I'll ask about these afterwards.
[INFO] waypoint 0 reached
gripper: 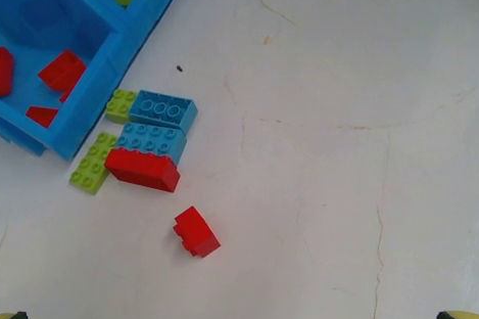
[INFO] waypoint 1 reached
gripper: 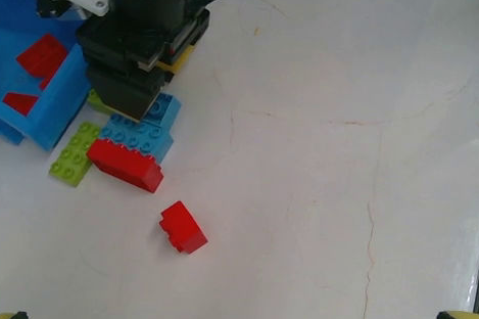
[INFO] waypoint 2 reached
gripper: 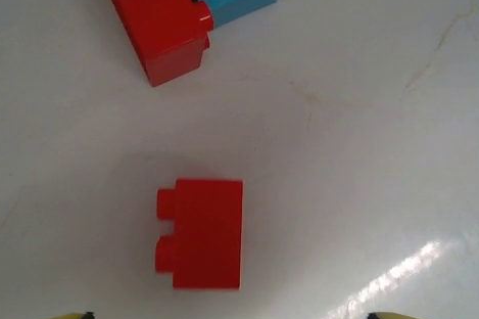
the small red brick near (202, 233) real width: 2.0 cm
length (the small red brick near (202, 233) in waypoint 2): 3.1 cm
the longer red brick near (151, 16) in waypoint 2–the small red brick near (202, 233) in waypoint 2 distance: 6.3 cm
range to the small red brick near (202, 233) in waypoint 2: 11.3 cm
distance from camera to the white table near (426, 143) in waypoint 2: 15.3 cm
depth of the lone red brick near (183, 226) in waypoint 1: 31.1 cm
